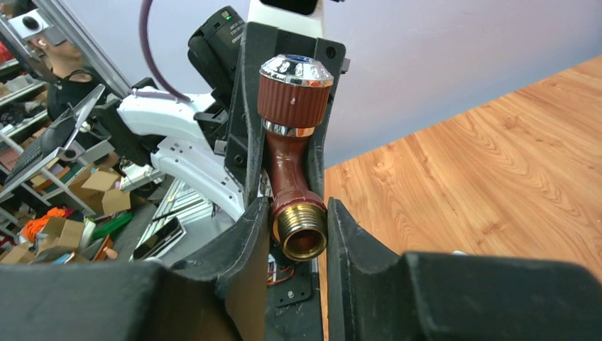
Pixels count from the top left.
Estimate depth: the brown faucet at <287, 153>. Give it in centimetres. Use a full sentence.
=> The depth of the brown faucet at <287, 153> is 16.0 cm.
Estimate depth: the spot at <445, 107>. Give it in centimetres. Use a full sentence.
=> The depth of the spot at <445, 107> is 73.5 cm.
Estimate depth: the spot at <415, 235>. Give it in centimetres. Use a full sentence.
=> The depth of the spot at <415, 235> is 50.4 cm.
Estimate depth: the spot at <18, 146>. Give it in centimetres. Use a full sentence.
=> The depth of the spot at <18, 146> is 316.7 cm.
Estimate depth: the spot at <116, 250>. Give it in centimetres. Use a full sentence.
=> The depth of the spot at <116, 250> is 280.6 cm.
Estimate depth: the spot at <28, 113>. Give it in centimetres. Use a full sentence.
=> The depth of the spot at <28, 113> is 348.3 cm.
